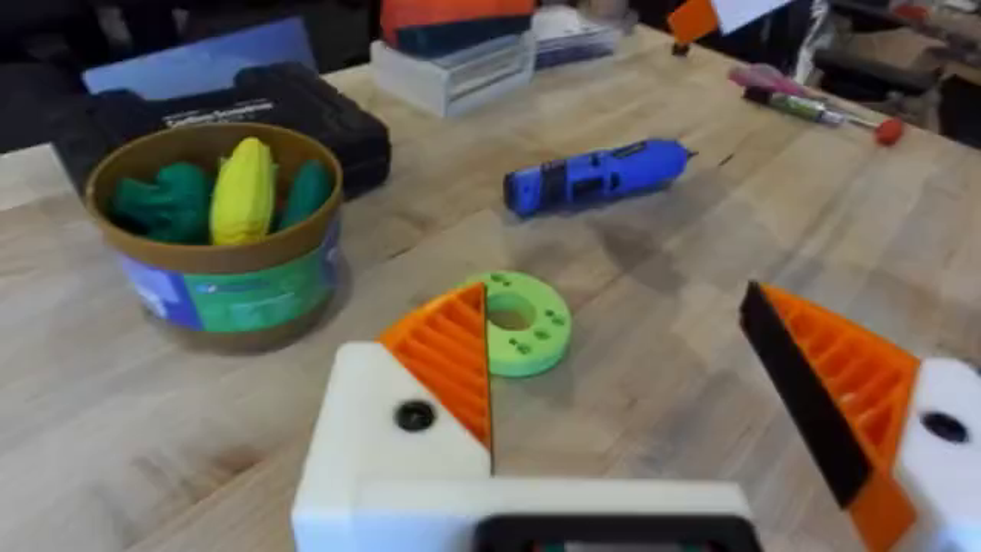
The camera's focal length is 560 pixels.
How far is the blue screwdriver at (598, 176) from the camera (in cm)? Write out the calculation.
Physical span ~ 4.5 cm
Opposite edges: (594, 152), (603, 200)
Span in the image = sqrt((603 - 594)**2 + (200 - 152)**2) = 49 px
Depth = focal length * physical span / span in the image = 560 * 4.5 / 49 = 51.4 cm
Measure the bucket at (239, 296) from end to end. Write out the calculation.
Physical span ~ 14.7 cm
Opposite edges: (213, 124), (213, 347)
Span in the image = 347 - 124 = 223 px
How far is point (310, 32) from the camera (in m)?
2.857
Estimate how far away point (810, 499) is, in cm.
32.8
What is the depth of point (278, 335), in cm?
35.4
